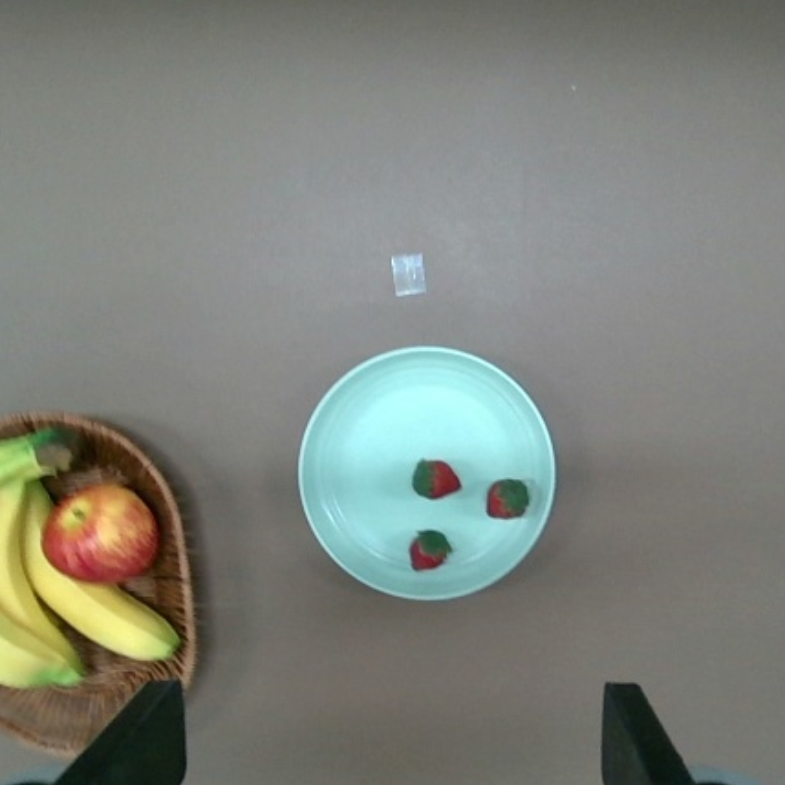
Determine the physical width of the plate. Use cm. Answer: 19.8 centimeters.
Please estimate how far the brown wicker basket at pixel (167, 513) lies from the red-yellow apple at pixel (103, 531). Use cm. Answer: 5.0 centimeters.
